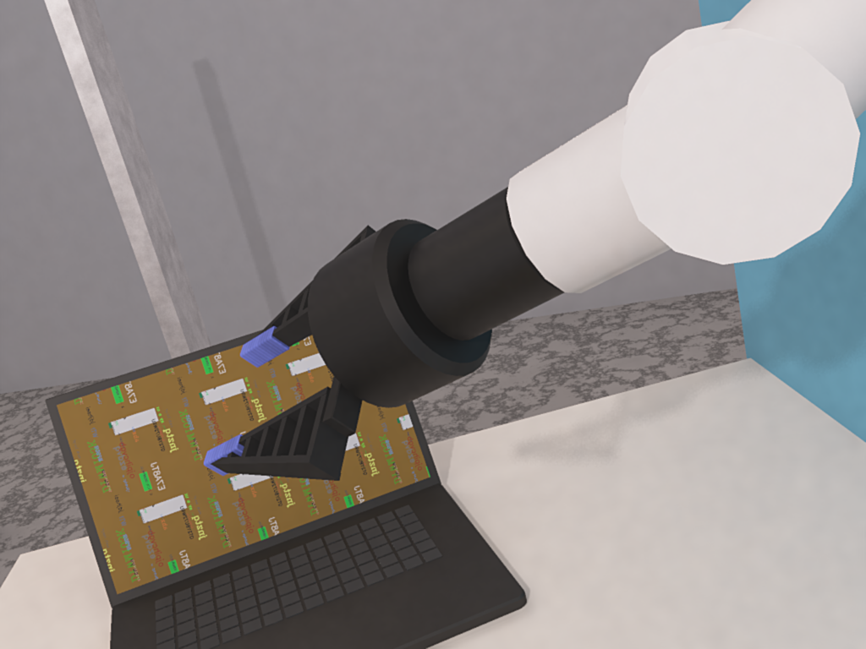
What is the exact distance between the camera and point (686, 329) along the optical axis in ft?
10.172

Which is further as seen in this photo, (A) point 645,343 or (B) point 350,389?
(A) point 645,343

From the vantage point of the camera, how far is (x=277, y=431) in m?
0.389

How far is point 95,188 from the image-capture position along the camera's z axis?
12.562 ft

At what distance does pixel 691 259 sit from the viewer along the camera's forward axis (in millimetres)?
3360

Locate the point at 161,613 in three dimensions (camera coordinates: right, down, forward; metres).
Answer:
(-0.254, 0.272, 0.844)

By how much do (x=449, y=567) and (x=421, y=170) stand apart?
2.787 meters

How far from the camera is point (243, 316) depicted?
3893 millimetres

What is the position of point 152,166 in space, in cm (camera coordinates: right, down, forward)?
(-116.1, -65.3, 372.9)

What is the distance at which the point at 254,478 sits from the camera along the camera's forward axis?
921 millimetres

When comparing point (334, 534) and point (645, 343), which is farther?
point (645, 343)

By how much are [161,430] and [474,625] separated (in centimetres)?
38.1

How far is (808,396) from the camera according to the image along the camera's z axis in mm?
959

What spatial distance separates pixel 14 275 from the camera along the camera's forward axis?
4089 mm

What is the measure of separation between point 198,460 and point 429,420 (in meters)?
2.009

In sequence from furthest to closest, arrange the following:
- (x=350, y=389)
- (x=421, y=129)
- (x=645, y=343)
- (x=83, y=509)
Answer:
(x=421, y=129) → (x=645, y=343) → (x=83, y=509) → (x=350, y=389)

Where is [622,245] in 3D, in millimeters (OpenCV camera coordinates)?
(62, -26, 293)

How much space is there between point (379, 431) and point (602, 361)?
2.159m

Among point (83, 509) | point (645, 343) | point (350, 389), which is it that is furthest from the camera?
point (645, 343)

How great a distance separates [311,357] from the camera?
0.949 meters

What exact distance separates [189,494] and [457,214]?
2687mm

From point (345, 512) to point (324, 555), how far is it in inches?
2.73
